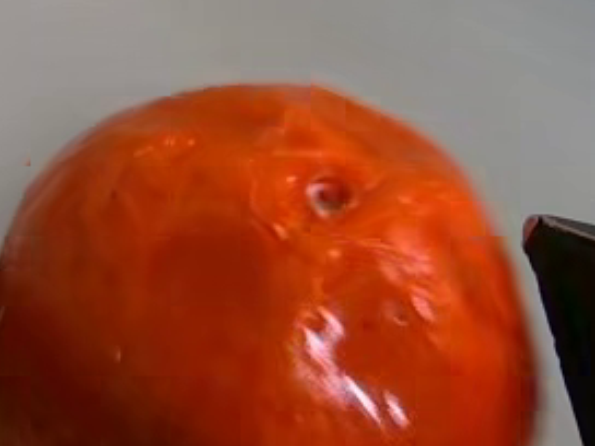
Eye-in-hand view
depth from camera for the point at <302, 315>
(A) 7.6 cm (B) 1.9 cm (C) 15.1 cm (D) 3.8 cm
A
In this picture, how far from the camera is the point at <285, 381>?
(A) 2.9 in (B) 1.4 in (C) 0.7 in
A
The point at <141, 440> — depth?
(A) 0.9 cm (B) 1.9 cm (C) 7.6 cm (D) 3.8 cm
C
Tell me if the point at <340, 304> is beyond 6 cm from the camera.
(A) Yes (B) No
A
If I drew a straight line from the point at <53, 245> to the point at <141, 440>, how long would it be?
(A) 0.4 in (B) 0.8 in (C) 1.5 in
B
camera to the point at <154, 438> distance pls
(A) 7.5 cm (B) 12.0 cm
A
